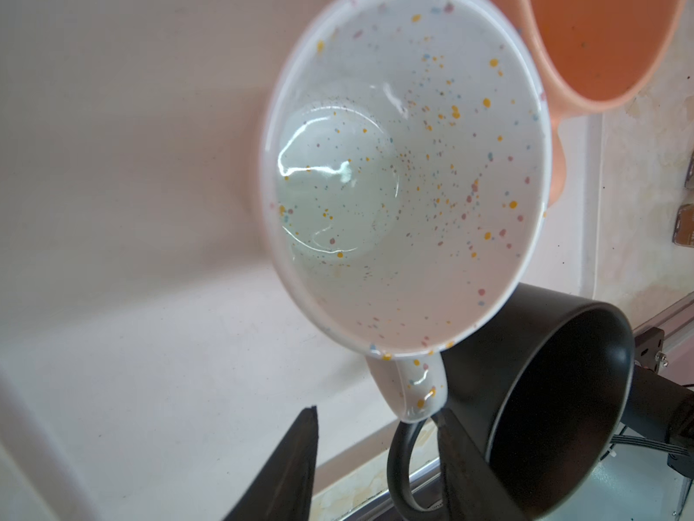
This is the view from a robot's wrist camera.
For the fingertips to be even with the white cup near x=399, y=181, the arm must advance 0.090 metres.
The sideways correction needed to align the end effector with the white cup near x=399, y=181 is 0.011 metres to the right.
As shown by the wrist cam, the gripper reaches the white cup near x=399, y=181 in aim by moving up.
